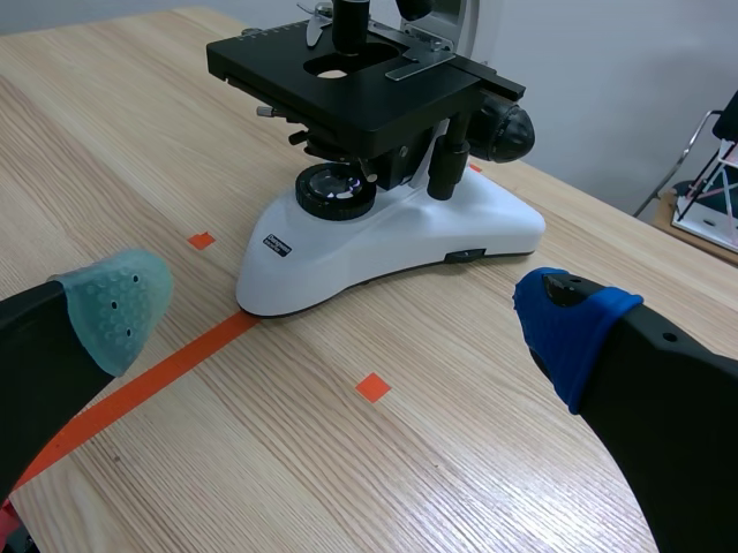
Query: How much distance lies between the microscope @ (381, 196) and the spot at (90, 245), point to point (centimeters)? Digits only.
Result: 26.4
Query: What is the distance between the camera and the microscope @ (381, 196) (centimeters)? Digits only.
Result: 38.3
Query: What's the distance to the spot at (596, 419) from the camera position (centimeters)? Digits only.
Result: 9.2
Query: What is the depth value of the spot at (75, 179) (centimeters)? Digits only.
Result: 46.1
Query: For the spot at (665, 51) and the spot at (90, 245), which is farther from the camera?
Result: spot at (665, 51)
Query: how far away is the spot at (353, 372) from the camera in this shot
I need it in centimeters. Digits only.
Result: 34.6
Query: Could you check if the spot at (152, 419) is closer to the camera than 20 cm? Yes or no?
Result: No
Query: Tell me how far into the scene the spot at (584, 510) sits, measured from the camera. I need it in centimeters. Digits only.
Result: 29.5
